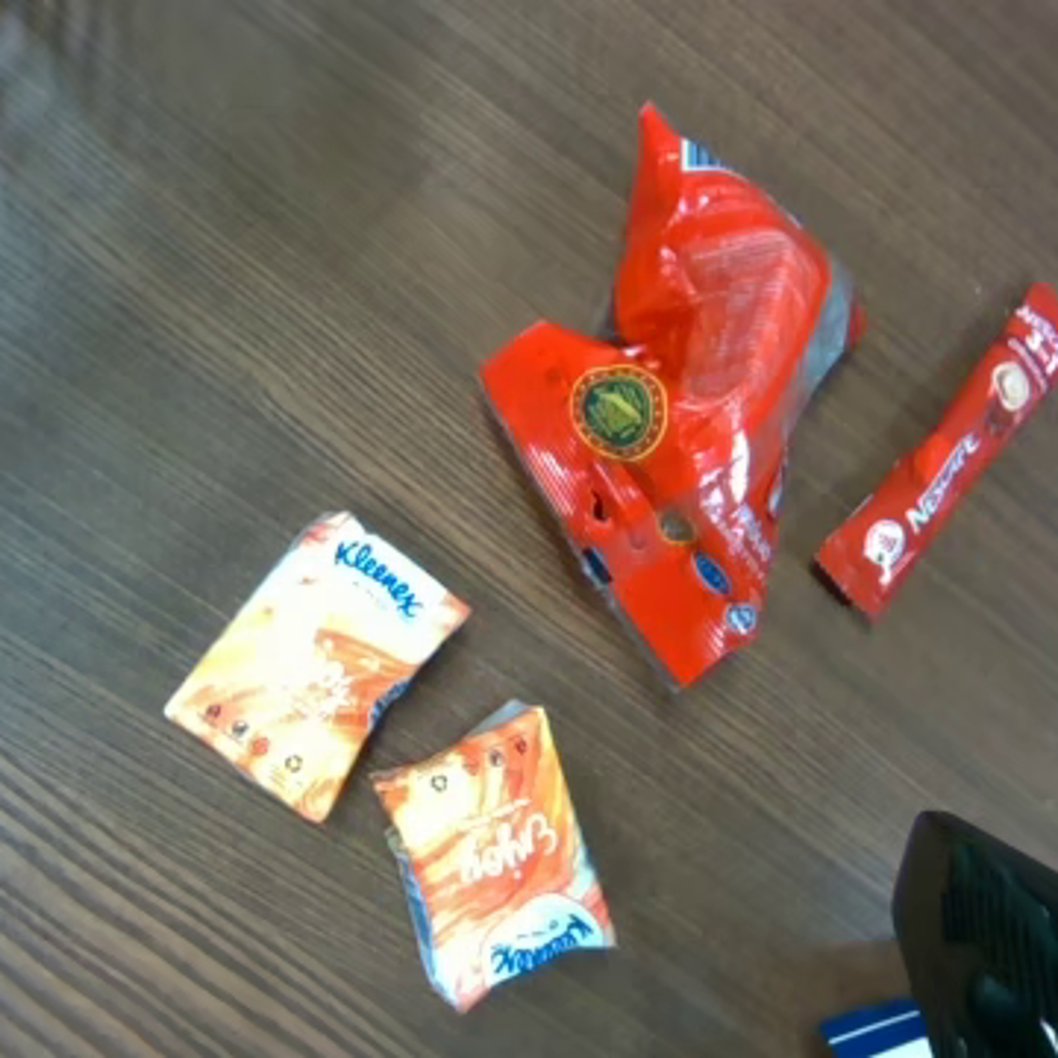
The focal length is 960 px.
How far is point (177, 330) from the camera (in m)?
0.285
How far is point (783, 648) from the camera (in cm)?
32.3
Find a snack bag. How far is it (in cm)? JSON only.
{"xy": [345, 621], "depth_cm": 25.6}
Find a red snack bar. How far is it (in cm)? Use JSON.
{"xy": [874, 548], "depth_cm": 32.3}
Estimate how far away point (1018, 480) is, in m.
0.356
